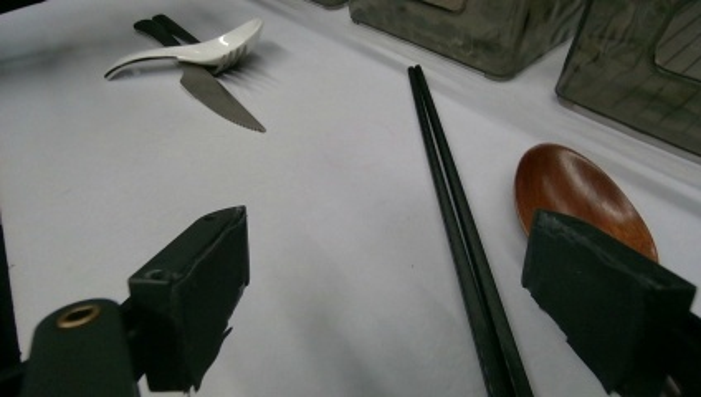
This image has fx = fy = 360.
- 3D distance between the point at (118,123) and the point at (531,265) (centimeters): 25.6
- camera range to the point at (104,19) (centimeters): 36.6
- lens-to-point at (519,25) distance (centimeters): 19.0
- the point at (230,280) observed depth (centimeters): 8.1
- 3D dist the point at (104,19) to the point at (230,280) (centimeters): 41.6
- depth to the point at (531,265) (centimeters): 8.4
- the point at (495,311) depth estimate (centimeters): 12.2
